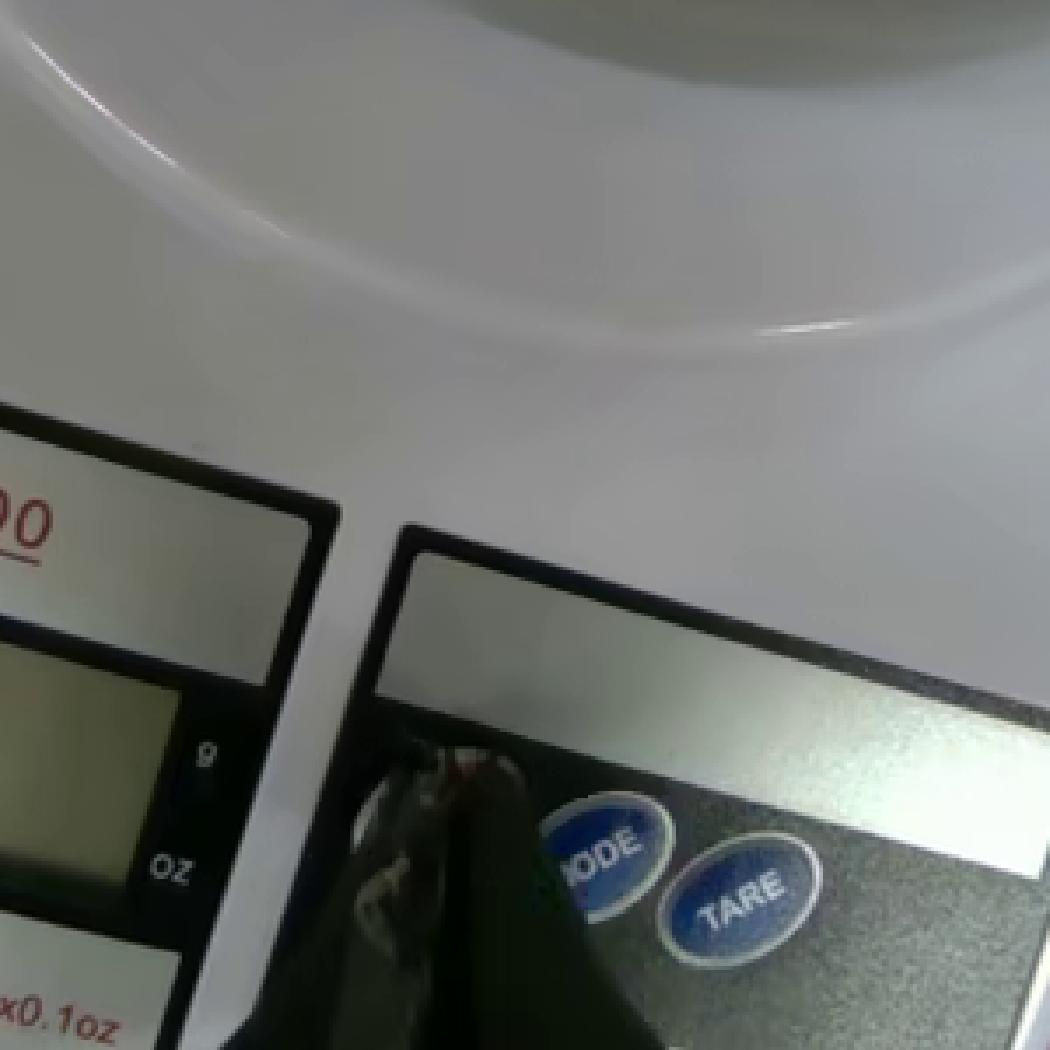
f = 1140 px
If the robot picked up the blue MODE button at (607, 848), which horizontal direction would it need to carry it to reach the scale at (862, 456)?
right
As the frame is displayed, does the TARE button at (747, 901) sit down or up from the scale at (862, 456)?
down
Looking at the picture, is the blue MODE button at (607, 848) down or up from the scale at (862, 456)? Just say which.
down
which direction does the TARE button at (747, 901) have to move sideways to be centered in the pic?
left
is the TARE button at (747, 901) more than 2.4 cm across
no
